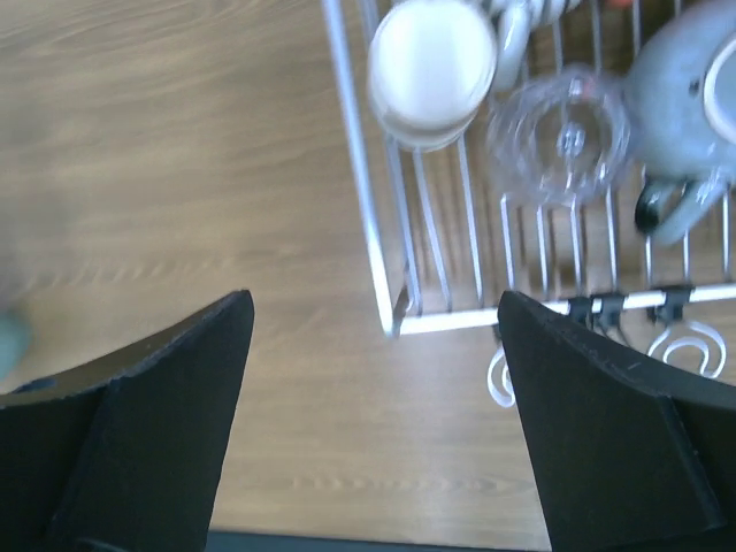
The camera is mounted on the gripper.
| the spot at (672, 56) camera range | 8 inches. |
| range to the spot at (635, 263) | 14 inches. |
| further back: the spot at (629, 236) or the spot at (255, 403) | The spot at (255, 403). |
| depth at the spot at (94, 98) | 17 inches. |
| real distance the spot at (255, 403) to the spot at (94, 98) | 13 inches. |
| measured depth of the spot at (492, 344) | 15 inches. |
